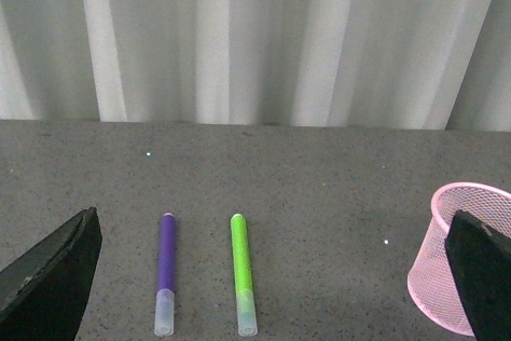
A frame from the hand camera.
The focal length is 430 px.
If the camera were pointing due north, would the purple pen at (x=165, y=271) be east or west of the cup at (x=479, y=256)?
West.
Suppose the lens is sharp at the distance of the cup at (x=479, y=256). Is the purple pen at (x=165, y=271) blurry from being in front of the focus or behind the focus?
Behind the focus.
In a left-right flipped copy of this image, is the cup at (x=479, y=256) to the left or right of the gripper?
Left.
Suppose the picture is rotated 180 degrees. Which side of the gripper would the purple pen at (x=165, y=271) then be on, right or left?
Right.
